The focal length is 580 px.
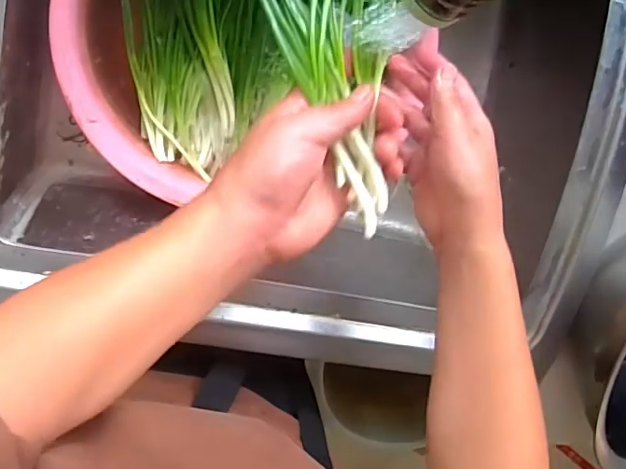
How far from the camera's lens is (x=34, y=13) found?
0.463m

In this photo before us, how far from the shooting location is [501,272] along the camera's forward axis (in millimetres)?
390

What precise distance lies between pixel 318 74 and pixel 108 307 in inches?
7.61

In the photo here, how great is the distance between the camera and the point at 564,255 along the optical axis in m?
0.548

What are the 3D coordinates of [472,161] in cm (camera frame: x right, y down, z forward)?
(11.1, -5.1, 38.6)

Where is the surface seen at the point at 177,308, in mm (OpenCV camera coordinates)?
(-79, 44, 332)

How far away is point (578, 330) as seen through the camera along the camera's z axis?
1.890ft

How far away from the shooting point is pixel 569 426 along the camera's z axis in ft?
2.065

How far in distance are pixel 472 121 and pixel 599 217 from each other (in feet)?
0.742

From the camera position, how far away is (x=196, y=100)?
0.534 m

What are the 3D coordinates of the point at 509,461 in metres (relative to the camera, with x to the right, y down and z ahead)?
(0.148, 0.151, 0.371)

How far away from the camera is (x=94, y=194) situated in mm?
571

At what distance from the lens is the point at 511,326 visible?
39.0cm

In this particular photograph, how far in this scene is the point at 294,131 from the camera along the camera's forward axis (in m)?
0.338
